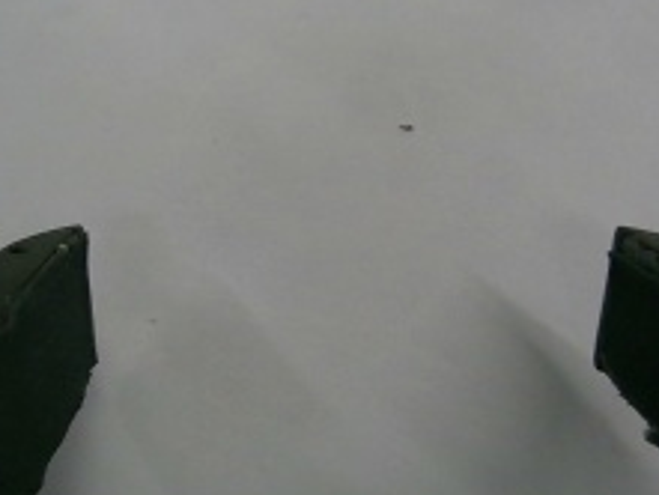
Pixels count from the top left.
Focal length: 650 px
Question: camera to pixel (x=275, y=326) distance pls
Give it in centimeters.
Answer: ~11.4 centimeters

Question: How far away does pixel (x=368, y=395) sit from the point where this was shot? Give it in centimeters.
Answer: ~10.9 centimeters

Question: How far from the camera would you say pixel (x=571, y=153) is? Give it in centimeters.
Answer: ~13.5 centimeters

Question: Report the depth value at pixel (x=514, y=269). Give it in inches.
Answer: ~4.8 inches

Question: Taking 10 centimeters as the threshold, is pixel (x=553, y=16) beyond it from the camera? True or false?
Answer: true

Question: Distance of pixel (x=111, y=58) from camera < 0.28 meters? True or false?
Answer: true

